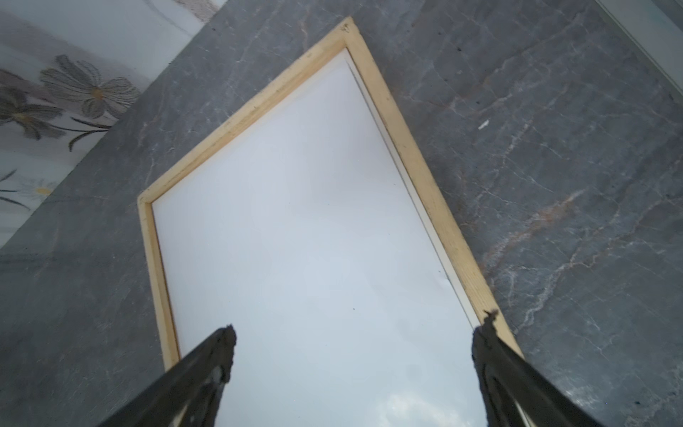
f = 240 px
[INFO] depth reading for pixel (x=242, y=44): 295 millimetres
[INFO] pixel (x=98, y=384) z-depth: 340 millimetres
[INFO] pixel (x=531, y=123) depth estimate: 172 millimetres
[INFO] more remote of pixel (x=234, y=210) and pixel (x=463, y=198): pixel (x=234, y=210)
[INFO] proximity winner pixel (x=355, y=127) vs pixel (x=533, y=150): pixel (x=533, y=150)
